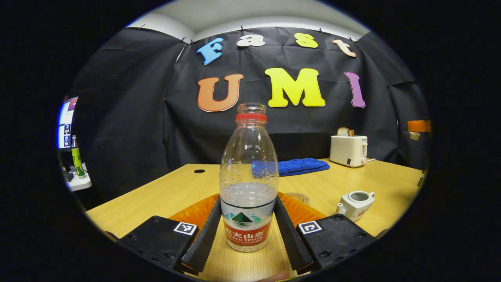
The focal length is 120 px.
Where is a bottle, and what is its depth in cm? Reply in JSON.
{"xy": [249, 163], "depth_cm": 9.3}
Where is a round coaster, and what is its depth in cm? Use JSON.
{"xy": [298, 196], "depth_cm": 26.3}
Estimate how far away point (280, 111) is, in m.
0.614
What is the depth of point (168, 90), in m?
0.648
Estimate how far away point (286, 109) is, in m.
0.610
